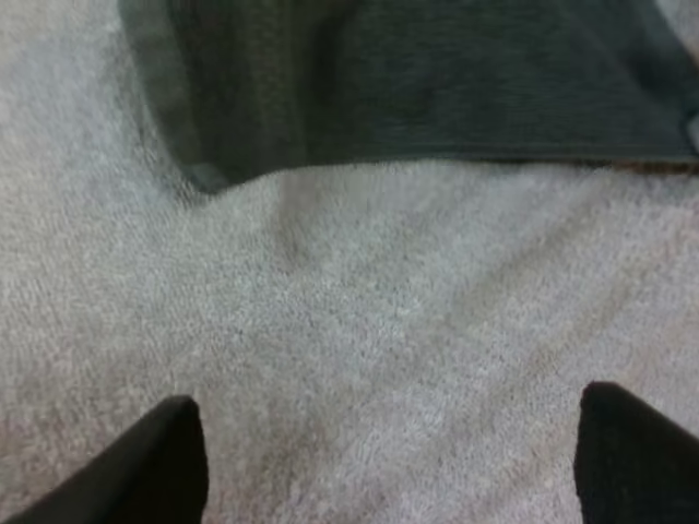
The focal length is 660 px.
### Which has the lower depth value, the spread towel at (437, 88) or the surface at (45, 334)?
Pretty sure it's the surface at (45, 334).

### Can you measure the surface at (512, 419) to the spread towel at (437, 88)?
It's about 15.0 centimetres.

### What's the spatial distance between the surface at (362, 274) and the surface at (94, 78)?
About 13.8 centimetres, straight-line.

### The surface at (362, 274) and the surface at (666, 485): which is further from the camera?
The more distant is the surface at (362, 274).

### What distance is the surface at (94, 78) from the camera at?
27.9 centimetres or so.

### I want to know how far the surface at (440, 311) is from the camera.
Looks like 27.5 centimetres.

